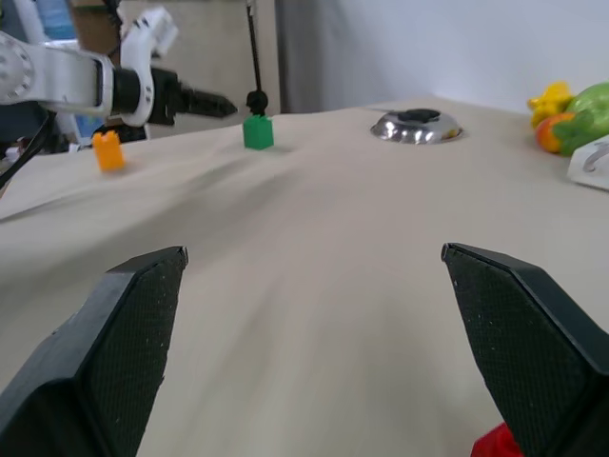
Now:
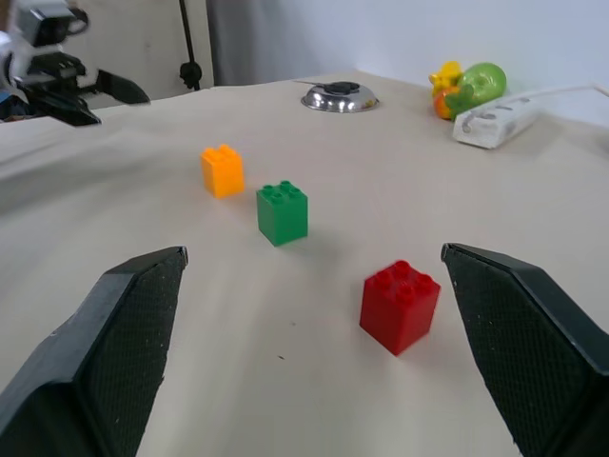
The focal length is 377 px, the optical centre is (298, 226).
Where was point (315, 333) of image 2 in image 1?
out of view
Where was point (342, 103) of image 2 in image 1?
[418, 133]
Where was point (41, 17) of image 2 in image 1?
moved
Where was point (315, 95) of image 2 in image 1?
[387, 124]
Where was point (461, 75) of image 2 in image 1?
[572, 99]
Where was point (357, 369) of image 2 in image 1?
out of view
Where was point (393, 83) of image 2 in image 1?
[479, 110]
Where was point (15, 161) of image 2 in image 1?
[58, 193]
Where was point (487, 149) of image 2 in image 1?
out of view
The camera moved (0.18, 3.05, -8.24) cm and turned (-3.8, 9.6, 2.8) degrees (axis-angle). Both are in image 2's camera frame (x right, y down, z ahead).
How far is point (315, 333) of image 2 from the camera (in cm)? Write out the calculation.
Same point in image 1: out of view, so can't triangulate
Depth ≈ 23.2 cm
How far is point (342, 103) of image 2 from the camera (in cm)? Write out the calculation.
Same point in image 1: (418, 133)
Lens distortion: small
With the camera's turn undone = (418, 133) rotated by (3.8, -9.6, -2.8) degrees = (348, 106)
Disparity in x = 348 - 342 = 6 px, too small to triangulate
Depth ≈ 64.1 cm
